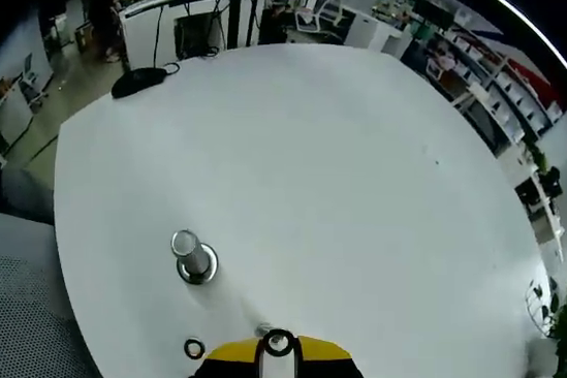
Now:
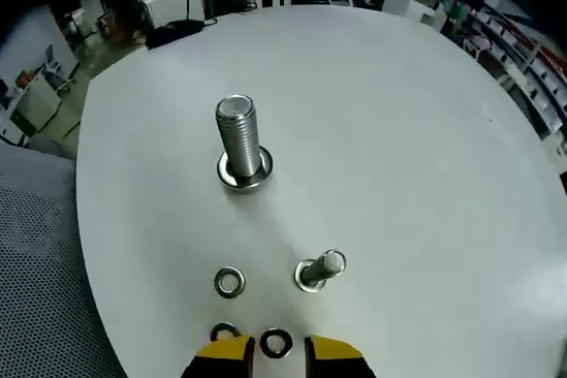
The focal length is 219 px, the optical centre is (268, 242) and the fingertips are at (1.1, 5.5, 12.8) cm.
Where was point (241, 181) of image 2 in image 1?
[194, 276]
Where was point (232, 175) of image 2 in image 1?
[187, 272]
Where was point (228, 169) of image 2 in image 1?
[185, 266]
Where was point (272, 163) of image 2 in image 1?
[218, 259]
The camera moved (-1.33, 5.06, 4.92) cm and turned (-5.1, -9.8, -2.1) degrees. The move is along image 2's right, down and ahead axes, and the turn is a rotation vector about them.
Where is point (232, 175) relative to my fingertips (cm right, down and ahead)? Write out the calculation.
In image 1: (187, 272)
Lens distortion: too large to triangulate
Depth by eye ≈ 13.7 cm
Right of the camera ≈ -2.3 cm
Down from the camera ≈ -4.4 cm
Offset = (right, down, depth) - fingertips = (-2.3, -4.4, 13.7) - (1.1, 5.5, 12.8) = (-3.4, -9.9, 0.9) cm
Between the fingers? no
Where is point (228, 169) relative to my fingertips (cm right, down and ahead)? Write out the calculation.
In image 1: (185, 266)
Lens distortion: too large to triangulate
Depth by eye ≈ 13.8 cm
Right of the camera ≈ -2.6 cm
Down from the camera ≈ -4.8 cm
Offset = (right, down, depth) - fingertips = (-2.6, -4.8, 13.8) - (1.1, 5.5, 12.8) = (-3.7, -10.3, 1.0) cm
Between the fingers? no
